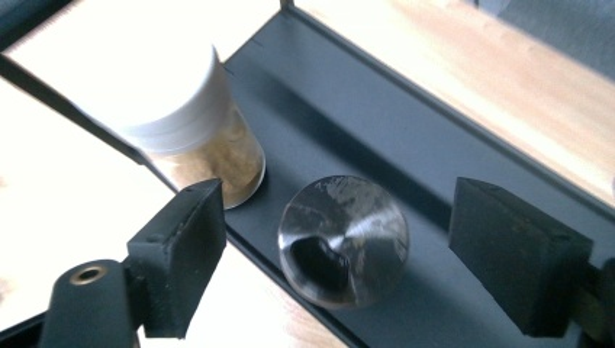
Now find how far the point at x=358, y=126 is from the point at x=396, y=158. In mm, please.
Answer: 49 mm.
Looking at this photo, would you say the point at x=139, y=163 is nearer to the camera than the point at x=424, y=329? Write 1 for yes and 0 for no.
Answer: 0
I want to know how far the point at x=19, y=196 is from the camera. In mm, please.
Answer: 305 mm.
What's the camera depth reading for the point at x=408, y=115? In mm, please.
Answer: 319 mm.
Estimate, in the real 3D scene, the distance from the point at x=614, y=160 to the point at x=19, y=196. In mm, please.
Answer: 583 mm.
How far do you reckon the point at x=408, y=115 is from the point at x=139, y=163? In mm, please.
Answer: 271 mm.
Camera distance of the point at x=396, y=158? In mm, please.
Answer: 304 mm.
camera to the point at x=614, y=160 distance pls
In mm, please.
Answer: 309 mm.
